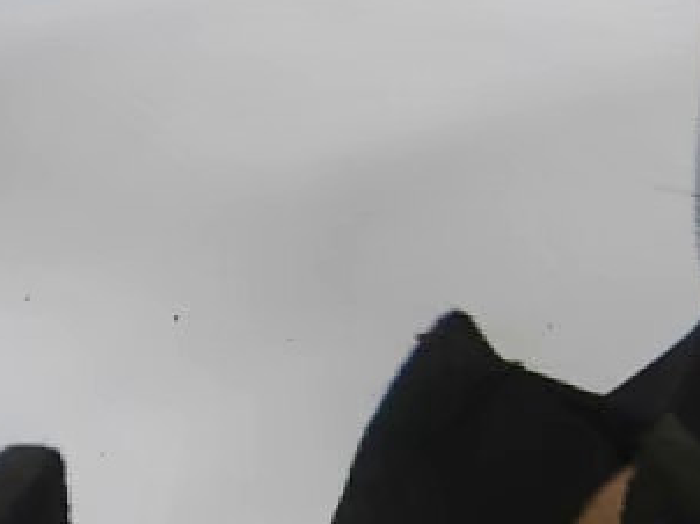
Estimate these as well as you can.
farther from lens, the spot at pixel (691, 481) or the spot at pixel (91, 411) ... The spot at pixel (91, 411).
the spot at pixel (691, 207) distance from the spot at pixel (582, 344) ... 7.0 centimeters.
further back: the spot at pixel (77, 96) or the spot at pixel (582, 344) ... The spot at pixel (77, 96).
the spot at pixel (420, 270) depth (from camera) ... 40.3 centimeters.
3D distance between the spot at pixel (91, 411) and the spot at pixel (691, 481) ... 30.2 centimeters.
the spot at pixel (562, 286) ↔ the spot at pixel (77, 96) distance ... 20.0 centimeters.
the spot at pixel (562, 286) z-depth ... 39.7 centimeters.
